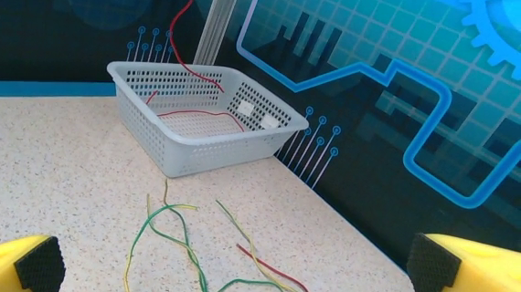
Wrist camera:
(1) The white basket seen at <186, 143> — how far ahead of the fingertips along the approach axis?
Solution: 14.7 inches or so.
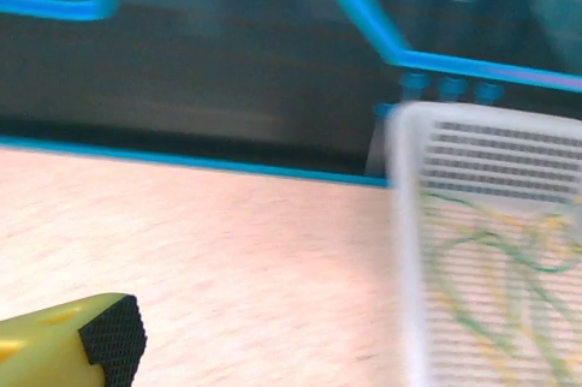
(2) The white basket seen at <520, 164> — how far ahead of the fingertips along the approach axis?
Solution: 14.2 inches or so.
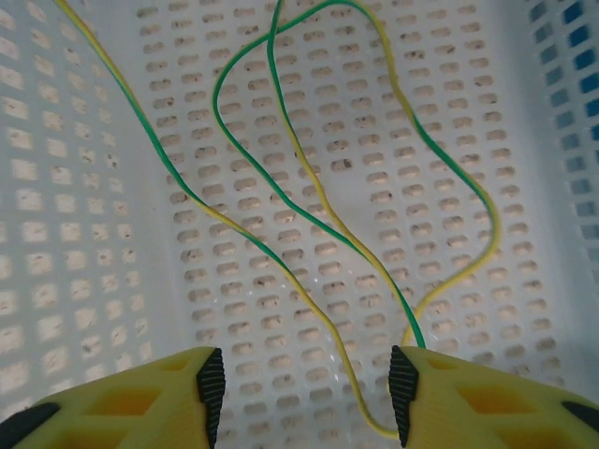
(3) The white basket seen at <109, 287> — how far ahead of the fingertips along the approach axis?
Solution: 1.8 inches or so.
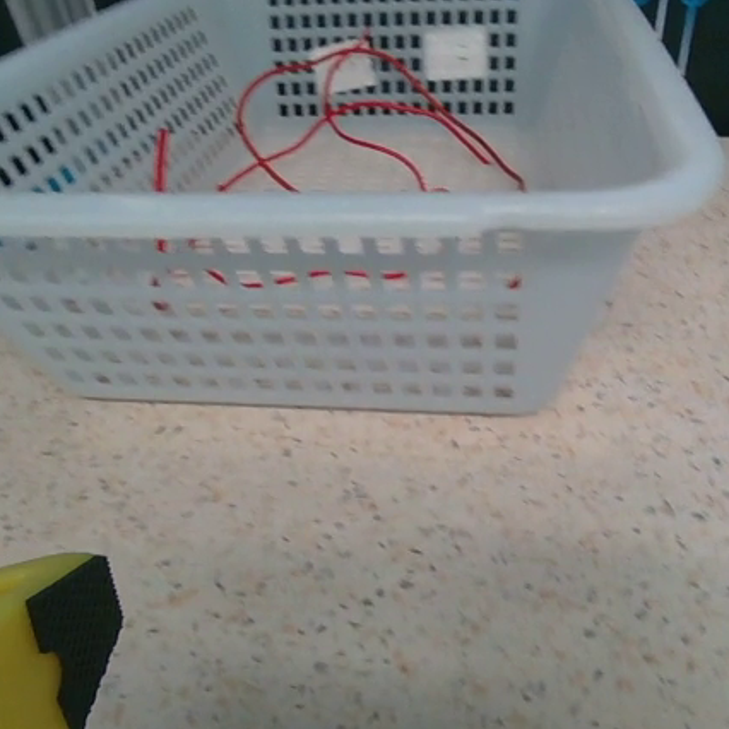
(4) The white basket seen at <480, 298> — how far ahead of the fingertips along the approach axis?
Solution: 4.1 inches or so.
